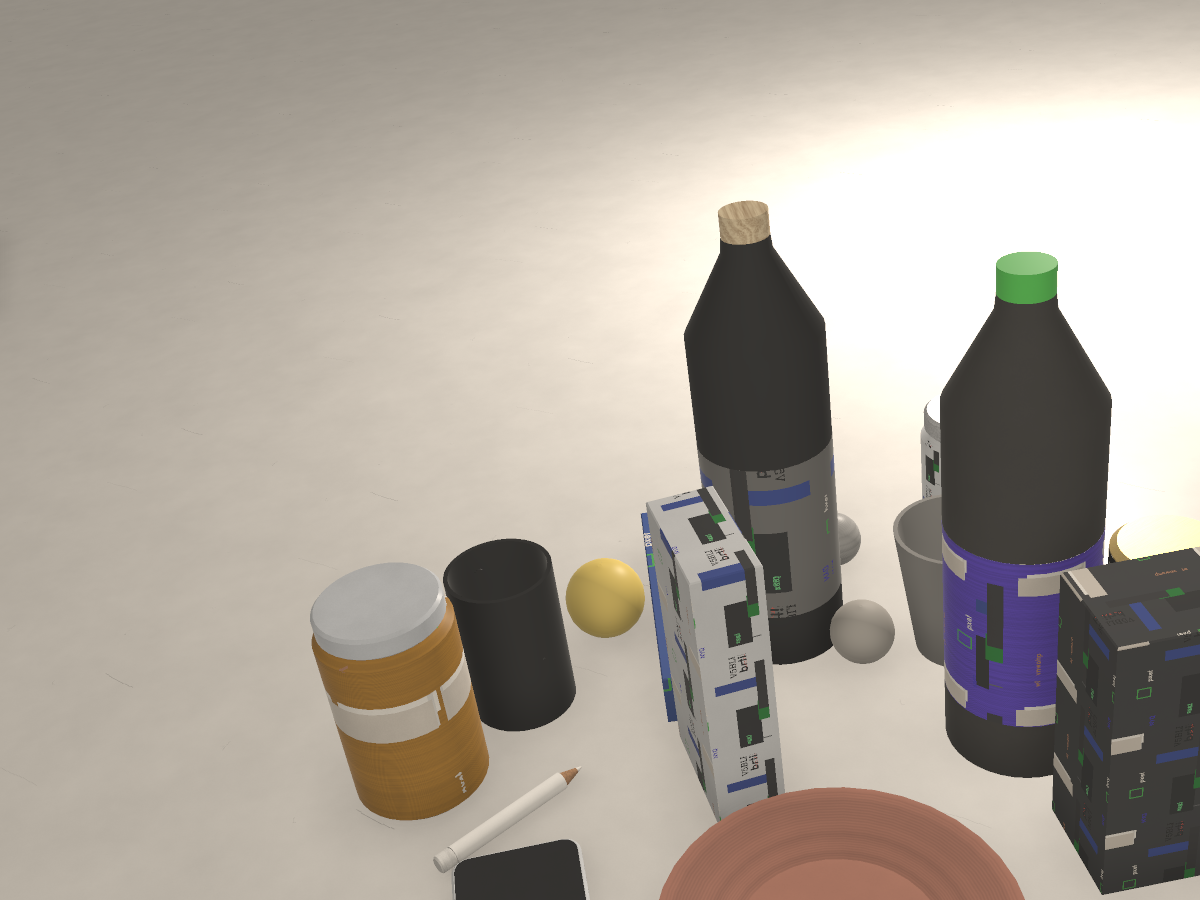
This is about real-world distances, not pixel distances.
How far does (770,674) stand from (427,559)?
418 millimetres

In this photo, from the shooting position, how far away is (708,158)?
1.859 meters

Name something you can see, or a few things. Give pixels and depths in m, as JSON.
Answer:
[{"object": "mug", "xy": [512, 633], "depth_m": 0.863}, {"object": "jar", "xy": [399, 690], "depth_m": 0.788}]

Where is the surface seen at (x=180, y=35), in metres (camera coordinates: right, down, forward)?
(-0.970, -0.958, 3.139)

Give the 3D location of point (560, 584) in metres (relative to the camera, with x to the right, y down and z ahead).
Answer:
(-0.030, 0.103, 1.042)

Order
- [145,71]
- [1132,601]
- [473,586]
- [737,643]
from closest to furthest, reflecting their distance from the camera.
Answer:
[1132,601] < [737,643] < [473,586] < [145,71]

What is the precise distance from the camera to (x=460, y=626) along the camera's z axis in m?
0.875

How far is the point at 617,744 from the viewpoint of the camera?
34.62 inches

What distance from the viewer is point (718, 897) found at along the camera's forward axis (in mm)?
748

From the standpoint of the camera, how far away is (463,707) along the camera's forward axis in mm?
827

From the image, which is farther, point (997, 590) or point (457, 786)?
point (457, 786)

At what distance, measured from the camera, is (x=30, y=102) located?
2.752m

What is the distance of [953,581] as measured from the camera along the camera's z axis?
0.770 m

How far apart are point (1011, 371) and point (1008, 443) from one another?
0.121 ft

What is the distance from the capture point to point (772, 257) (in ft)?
2.665

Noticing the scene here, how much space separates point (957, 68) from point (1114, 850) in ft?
5.203

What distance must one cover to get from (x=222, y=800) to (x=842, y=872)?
1.321ft
